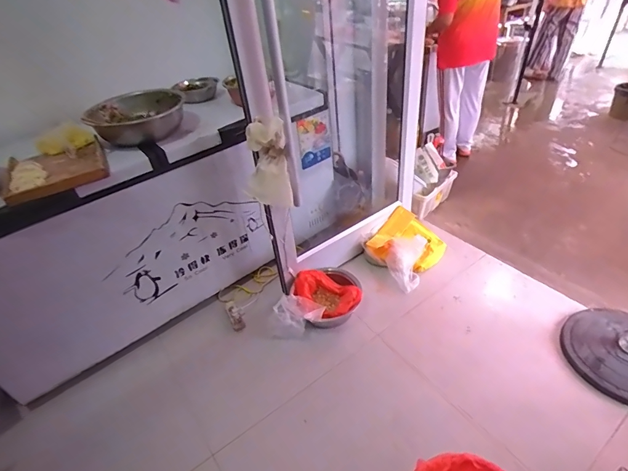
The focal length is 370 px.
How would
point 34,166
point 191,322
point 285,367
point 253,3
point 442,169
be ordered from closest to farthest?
point 253,3 → point 34,166 → point 285,367 → point 191,322 → point 442,169

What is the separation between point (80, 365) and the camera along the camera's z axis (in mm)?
1571

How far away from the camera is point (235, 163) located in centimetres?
164.5

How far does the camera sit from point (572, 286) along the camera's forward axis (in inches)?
69.89

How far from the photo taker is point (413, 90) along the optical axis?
1739 millimetres

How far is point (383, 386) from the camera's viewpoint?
152.5cm

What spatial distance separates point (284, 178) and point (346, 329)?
0.747 metres

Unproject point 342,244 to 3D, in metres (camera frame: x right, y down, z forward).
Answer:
(0.152, 0.047, 1.958)

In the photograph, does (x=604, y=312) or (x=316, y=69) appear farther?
(x=316, y=69)

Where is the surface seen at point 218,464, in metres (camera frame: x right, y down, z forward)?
(-0.349, 0.839, 1.354)

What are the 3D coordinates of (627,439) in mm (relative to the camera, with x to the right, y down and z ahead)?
(1015, 659, 1196)

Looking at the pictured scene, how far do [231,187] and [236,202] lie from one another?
3.18 inches

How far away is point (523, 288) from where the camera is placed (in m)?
1.808

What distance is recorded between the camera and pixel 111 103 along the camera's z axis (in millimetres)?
1536

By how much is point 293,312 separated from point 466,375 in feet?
2.492

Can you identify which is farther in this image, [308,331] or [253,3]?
[308,331]

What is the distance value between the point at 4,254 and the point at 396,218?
1.713m

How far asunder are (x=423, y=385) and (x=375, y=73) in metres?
1.484

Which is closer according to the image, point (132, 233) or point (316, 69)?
point (132, 233)

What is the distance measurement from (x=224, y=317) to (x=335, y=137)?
1.313 metres

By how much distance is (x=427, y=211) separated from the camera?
2306mm

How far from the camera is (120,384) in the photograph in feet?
5.285

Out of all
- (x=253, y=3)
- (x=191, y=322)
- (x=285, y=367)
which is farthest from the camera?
(x=191, y=322)
